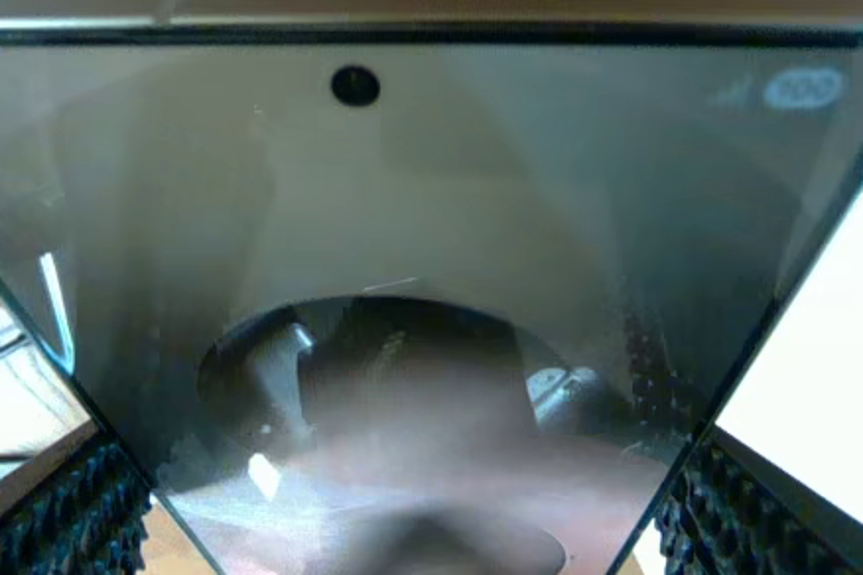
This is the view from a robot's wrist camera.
(1) Can you tell me the distance from the gripper's fingers to the phone?
Solution: Roughly 48 mm
